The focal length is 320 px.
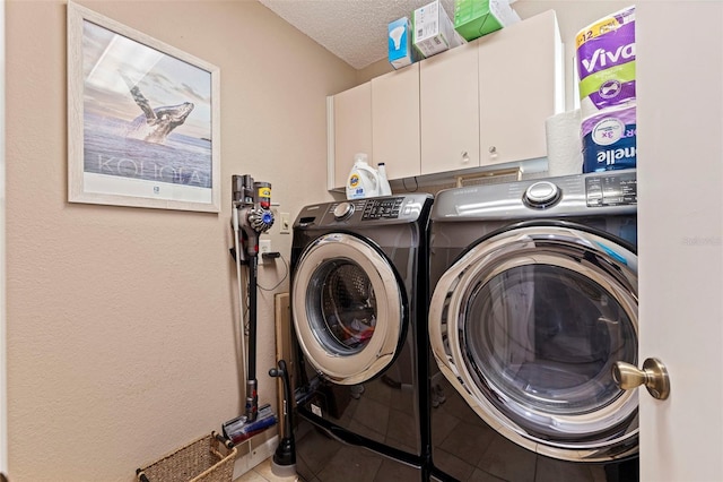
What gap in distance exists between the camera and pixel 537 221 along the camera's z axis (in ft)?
2.85

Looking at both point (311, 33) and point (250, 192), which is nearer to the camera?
point (250, 192)

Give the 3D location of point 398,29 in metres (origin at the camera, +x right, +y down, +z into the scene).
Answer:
(0.20, -1.15, 1.75)

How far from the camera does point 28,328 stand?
3.36 feet

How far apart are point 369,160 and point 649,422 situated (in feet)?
5.54

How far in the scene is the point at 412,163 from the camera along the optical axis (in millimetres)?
1797

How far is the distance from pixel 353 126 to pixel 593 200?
151 cm

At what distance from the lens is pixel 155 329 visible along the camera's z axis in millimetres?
1317

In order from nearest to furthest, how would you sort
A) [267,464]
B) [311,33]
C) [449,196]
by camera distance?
[449,196]
[267,464]
[311,33]

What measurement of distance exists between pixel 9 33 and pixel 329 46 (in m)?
1.56

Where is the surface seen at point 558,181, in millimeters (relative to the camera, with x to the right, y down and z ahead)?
(551, -166, 896)

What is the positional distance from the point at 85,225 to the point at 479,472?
156 cm

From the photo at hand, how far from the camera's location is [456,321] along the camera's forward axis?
98 cm

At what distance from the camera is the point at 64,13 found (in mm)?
1105

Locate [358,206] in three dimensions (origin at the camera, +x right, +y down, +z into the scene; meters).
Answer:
(-0.01, -0.14, 1.33)

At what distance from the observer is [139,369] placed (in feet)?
4.17

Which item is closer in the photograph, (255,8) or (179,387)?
(179,387)

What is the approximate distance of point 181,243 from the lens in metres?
1.40

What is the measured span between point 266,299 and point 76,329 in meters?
0.78

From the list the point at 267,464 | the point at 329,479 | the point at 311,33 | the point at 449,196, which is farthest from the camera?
the point at 311,33

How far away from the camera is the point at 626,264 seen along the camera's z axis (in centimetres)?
74

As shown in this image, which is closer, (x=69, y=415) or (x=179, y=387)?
(x=69, y=415)

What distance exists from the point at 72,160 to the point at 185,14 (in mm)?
827
